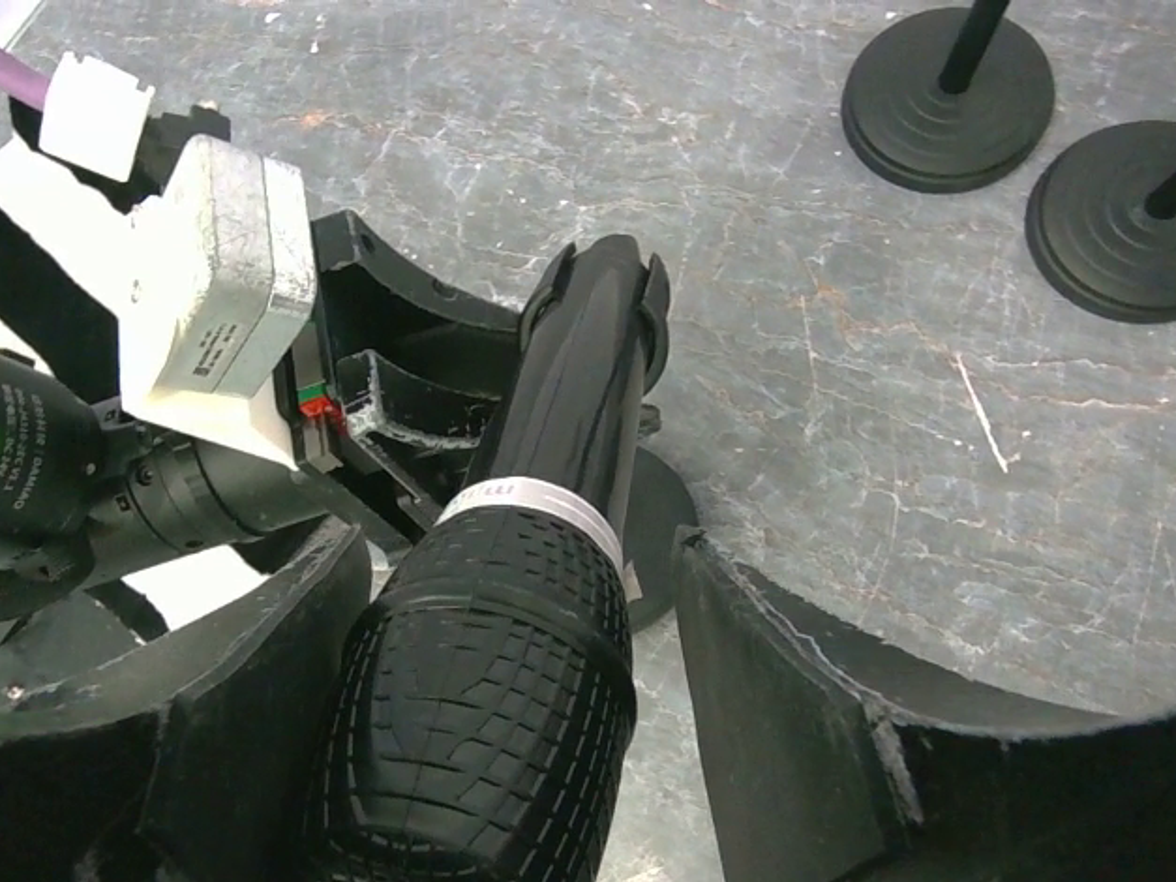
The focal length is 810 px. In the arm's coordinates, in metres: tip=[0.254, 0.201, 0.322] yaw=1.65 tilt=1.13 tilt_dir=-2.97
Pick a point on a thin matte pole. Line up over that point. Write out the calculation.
Thin matte pole: at (972, 57)
Spot straight below the gripper: (634, 612)
Error right in the image: about 0.190 m
Error up in the image: about 0.280 m
Image right, in the arm's axes = (cos(yaw), sin(yaw)) = (cos(1.65), sin(1.65)) = (-0.079, 0.997)
Image up, in the arm's axes = (-sin(yaw), cos(yaw)) = (-0.997, -0.079)
Move = error right * image right + error up * image up = 0.190 * (-0.079, 0.997) + 0.280 * (-0.997, -0.079) = (-0.294, 0.167) m
New position = tip + move = (0.254, 0.201) + (-0.294, 0.167) = (-0.040, 0.368) m
Distance to move = sqrt((-0.294)^2 + 0.167^2) = 0.338 m
Lined up already (within 0.02 m)? 0.338 >= 0.02, so no
